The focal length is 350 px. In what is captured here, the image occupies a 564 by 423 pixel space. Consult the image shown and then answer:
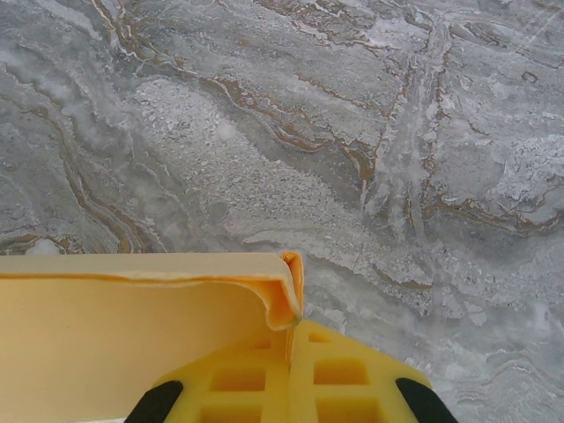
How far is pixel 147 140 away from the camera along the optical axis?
0.706 feet

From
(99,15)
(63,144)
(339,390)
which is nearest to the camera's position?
(339,390)

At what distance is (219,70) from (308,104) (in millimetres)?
66

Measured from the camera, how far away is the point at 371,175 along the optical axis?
233mm

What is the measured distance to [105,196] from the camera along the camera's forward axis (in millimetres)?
200

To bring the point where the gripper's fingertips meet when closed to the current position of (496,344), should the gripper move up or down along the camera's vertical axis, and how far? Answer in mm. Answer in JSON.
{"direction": "down", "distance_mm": 47}

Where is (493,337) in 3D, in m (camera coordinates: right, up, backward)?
(0.131, -0.078, -0.212)

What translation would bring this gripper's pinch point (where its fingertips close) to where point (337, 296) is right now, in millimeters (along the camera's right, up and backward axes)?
(31, -15, -111)

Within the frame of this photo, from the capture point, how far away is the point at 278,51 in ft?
0.827

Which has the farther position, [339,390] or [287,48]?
[287,48]

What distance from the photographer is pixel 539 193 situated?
25.1 centimetres

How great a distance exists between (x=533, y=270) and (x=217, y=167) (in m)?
0.222

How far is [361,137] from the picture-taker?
0.241 m

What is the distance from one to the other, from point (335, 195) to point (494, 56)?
0.647 feet

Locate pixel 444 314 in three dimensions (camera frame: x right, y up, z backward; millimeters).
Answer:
(100, -63, -212)

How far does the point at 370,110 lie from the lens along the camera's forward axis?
24.9 cm

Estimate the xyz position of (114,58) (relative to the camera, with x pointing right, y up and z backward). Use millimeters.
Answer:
(-113, 103, -229)

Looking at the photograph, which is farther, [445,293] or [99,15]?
[99,15]

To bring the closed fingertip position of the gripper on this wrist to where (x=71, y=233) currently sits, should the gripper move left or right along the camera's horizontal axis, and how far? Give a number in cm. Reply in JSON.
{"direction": "left", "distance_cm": 12.0}

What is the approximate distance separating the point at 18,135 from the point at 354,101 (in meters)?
0.217

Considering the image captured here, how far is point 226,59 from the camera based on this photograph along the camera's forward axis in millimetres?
243

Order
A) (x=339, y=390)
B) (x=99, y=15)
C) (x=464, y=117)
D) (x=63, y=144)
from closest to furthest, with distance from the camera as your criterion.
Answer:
(x=339, y=390) → (x=63, y=144) → (x=99, y=15) → (x=464, y=117)

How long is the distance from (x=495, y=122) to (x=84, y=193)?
0.294 meters

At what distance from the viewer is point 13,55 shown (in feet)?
0.715

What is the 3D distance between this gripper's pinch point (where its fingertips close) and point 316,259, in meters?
0.118
